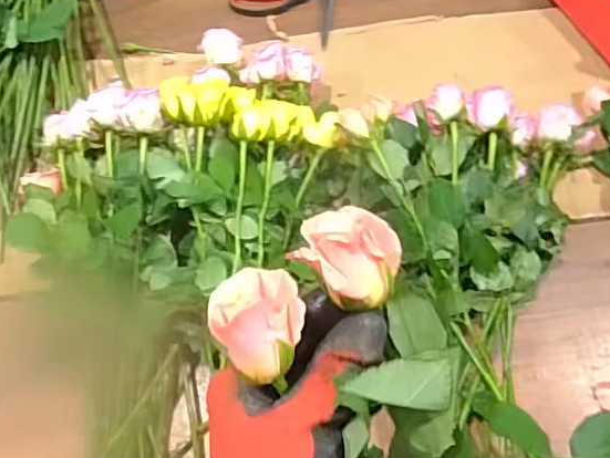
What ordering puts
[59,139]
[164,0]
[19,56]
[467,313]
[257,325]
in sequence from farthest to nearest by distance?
1. [164,0]
2. [19,56]
3. [59,139]
4. [467,313]
5. [257,325]

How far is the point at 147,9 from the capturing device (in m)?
0.88

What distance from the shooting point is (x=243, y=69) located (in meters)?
0.74

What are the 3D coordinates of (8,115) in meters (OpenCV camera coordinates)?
(-0.364, -0.139, 0.754)

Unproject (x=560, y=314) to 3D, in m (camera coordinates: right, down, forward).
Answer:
(0.273, 0.091, 0.662)

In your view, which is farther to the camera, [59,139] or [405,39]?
[405,39]

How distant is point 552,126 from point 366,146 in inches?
8.47

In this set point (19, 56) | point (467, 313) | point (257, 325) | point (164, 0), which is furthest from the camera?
point (164, 0)

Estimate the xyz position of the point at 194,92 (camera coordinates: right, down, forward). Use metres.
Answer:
(-0.111, -0.137, 0.619)

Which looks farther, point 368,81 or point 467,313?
point 368,81

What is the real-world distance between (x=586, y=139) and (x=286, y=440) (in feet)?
1.89

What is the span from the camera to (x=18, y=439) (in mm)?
601

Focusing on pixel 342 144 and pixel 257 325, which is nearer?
pixel 257 325

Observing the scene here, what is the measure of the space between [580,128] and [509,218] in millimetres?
139

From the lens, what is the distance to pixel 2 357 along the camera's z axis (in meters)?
0.63

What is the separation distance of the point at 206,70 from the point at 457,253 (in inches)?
14.87

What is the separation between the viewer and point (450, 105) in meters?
0.66

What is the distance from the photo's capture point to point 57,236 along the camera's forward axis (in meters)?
0.57

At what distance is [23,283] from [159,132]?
230 millimetres

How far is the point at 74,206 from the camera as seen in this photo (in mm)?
624

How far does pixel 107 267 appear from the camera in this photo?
583mm

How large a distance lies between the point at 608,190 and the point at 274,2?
1.659 feet

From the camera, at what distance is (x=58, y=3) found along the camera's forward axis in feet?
2.62
